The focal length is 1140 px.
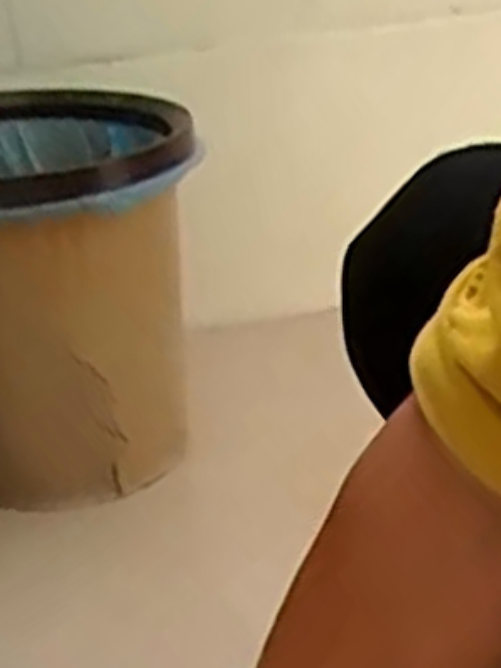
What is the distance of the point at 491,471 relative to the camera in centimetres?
31.0

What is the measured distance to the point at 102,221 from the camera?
2.783ft

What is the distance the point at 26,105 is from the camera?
106.4 centimetres

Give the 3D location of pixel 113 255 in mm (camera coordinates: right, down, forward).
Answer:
(-102, -57, 869)

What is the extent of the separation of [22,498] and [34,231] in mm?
216

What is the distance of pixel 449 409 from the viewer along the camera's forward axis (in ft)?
1.04

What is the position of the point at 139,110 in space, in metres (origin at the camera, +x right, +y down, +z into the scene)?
(-0.095, -0.191, 1.010)

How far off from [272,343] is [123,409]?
338mm

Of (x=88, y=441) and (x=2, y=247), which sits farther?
(x=88, y=441)

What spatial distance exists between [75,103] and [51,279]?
0.24 metres

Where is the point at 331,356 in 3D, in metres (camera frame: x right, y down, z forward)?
(0.086, 0.025, 1.209)

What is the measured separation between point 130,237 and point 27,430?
16.7cm

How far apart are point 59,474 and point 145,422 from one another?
0.265 ft

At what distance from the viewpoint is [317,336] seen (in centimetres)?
124.4

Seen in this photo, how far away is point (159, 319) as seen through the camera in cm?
91.2

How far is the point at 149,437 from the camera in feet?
3.05

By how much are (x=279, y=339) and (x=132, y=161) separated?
45.1 cm

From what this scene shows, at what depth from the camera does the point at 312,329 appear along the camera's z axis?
125.8 cm

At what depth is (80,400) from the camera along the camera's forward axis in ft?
2.92
